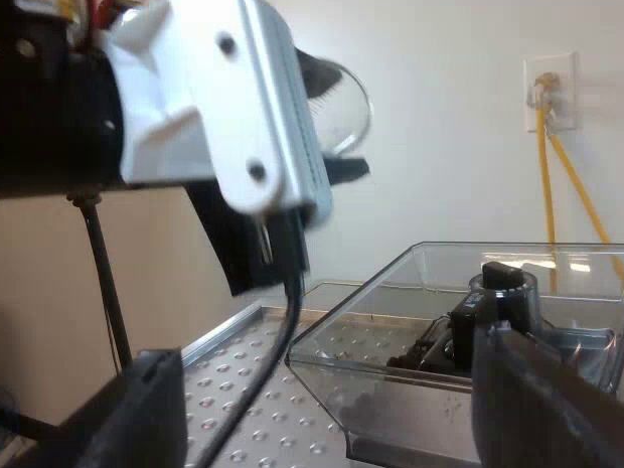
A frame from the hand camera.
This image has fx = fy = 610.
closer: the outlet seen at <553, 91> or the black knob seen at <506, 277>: the black knob
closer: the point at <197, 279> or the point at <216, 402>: the point at <216, 402>
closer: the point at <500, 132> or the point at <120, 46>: the point at <120, 46>
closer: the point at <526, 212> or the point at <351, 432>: the point at <351, 432>
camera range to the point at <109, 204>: 168 cm
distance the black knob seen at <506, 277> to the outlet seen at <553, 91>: 79 cm
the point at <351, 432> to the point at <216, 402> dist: 11 cm
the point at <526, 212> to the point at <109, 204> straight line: 111 cm
